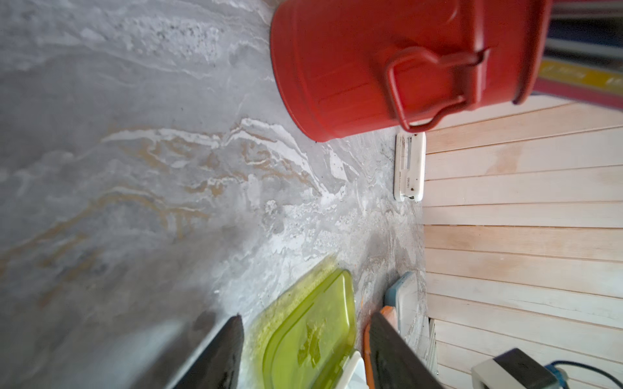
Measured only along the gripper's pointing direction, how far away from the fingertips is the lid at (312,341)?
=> About 33 mm.
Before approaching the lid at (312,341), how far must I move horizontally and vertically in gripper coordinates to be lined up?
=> Right by 5 mm; down by 66 mm.
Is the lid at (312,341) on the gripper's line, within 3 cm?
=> No
